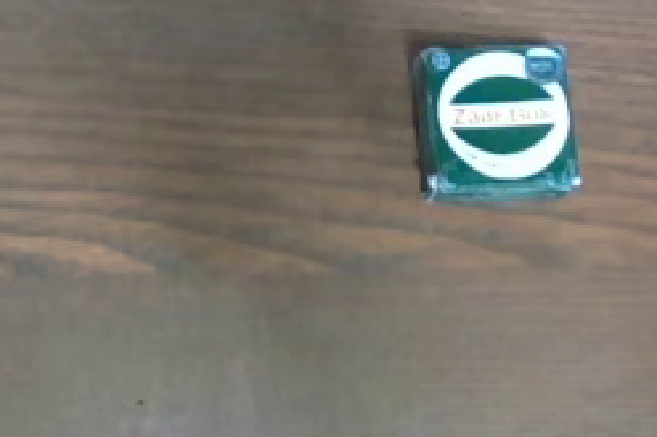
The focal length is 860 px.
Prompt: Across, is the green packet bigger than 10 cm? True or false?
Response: false

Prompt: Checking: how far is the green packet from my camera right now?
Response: roughly 36.1 cm

